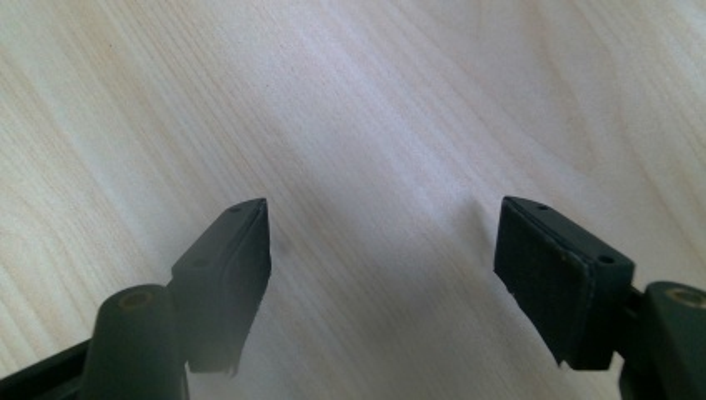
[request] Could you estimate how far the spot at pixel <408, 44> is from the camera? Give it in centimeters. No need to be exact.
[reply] Looks like 12 cm.
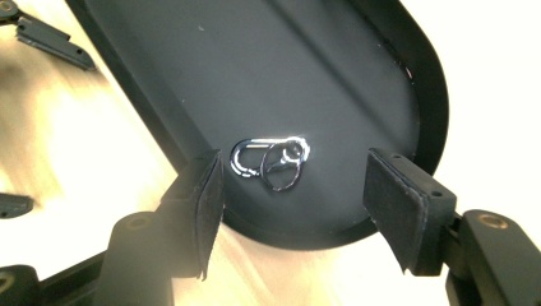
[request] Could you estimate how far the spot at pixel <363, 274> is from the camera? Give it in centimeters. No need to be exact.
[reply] Looks like 17 cm.
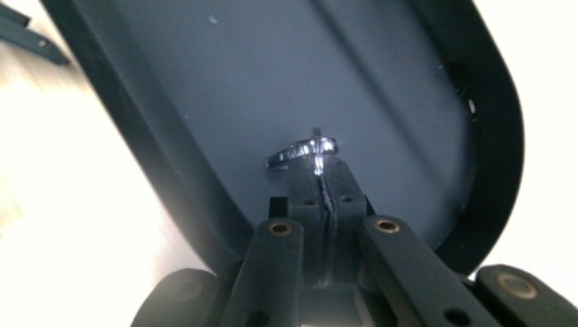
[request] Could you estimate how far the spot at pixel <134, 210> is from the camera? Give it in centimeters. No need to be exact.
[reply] Looks like 15 cm.
